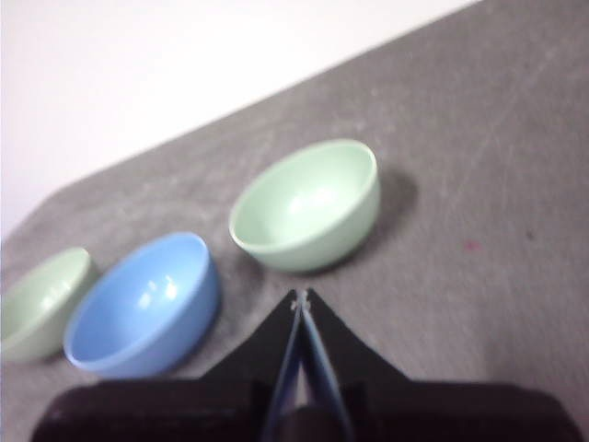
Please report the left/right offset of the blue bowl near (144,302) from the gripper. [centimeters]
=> left 15.1
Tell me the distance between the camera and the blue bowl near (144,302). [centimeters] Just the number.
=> 40.2
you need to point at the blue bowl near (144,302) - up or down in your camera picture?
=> down
